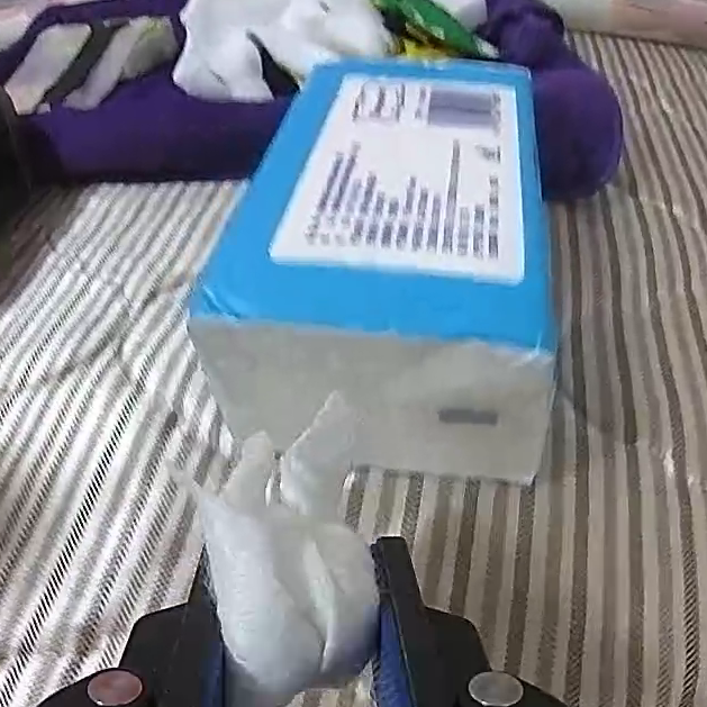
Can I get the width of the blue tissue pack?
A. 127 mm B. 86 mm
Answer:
B
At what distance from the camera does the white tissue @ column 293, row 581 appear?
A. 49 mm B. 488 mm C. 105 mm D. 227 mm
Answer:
C
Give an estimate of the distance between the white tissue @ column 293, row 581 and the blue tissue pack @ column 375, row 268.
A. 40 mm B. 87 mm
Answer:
B
